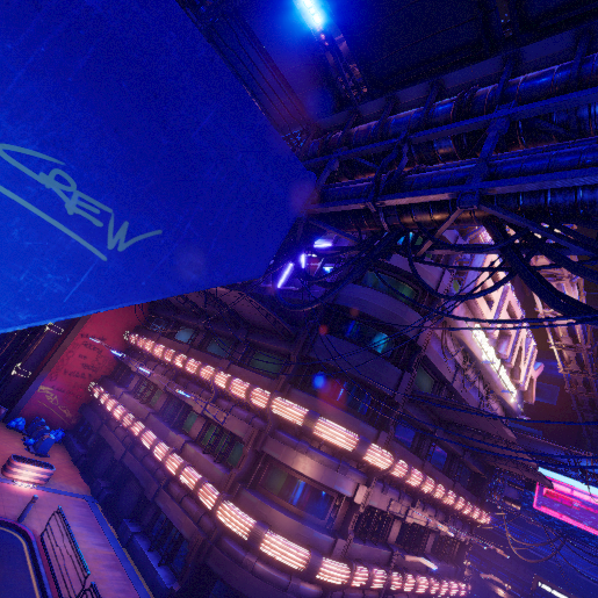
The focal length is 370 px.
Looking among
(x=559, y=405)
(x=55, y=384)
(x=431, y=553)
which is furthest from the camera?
(x=559, y=405)

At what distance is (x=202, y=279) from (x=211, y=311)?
1805cm

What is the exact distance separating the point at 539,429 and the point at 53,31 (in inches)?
2945

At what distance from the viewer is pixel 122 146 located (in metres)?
5.89

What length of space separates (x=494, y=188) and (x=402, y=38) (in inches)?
247

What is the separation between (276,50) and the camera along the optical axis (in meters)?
12.8

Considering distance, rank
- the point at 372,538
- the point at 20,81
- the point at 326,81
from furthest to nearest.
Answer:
the point at 372,538
the point at 326,81
the point at 20,81

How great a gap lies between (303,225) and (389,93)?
4924 mm

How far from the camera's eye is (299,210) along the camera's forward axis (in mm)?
8340

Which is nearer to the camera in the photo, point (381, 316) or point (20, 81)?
point (20, 81)

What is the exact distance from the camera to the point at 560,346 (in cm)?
2938

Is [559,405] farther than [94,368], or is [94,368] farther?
[559,405]

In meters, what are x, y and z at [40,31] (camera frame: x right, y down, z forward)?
(-3.40, -3.52, 5.13)

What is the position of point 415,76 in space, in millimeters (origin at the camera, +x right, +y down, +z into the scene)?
(3432, -6541, 10770)

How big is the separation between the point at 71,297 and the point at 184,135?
10.6ft

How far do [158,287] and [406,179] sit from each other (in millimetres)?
6439

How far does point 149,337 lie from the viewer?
28.8 metres

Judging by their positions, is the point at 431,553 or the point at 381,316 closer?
the point at 381,316

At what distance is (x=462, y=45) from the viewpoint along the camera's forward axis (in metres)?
9.66

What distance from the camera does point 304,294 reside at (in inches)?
821

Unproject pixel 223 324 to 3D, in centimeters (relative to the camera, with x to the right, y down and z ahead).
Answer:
(-481, 165, 2437)

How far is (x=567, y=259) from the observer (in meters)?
6.59

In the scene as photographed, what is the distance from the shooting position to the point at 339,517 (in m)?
15.9
